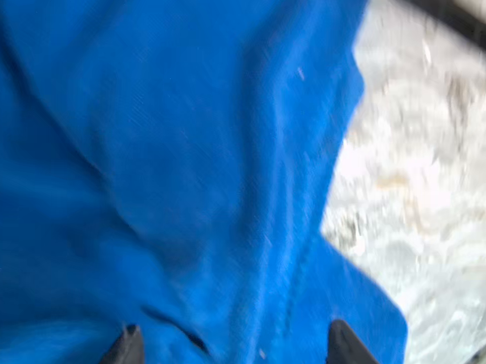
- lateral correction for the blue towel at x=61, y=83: left
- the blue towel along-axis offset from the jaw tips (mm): 44
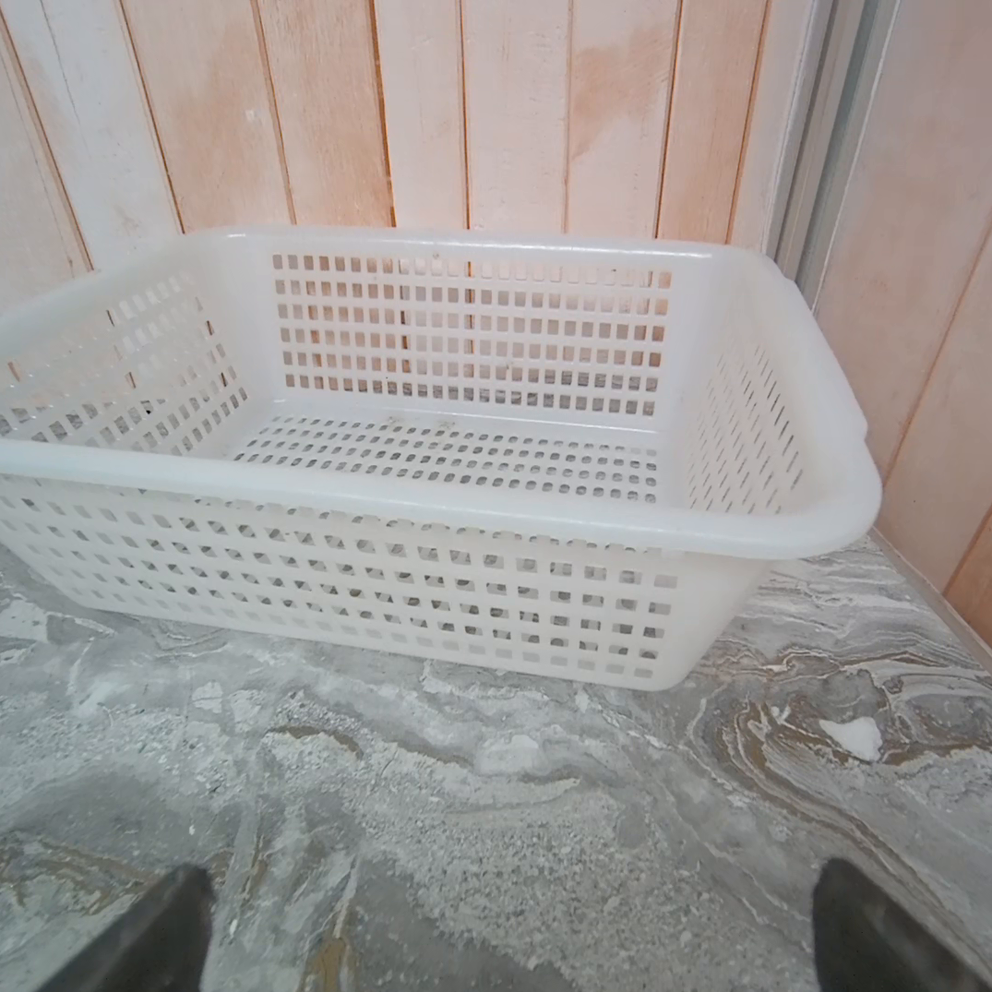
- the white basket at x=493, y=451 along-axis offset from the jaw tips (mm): 308
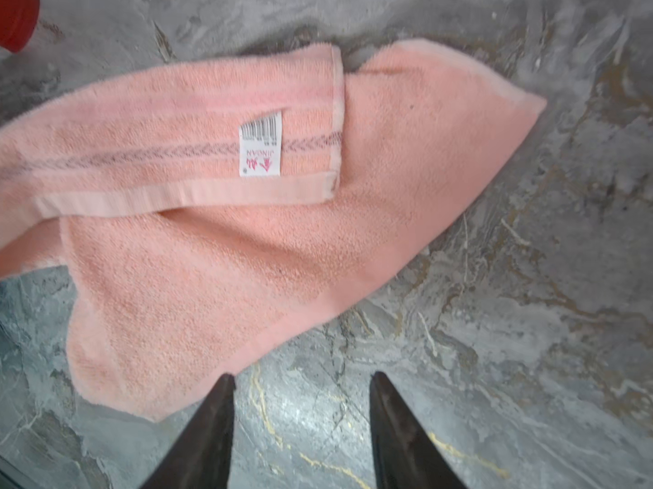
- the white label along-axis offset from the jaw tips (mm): 130
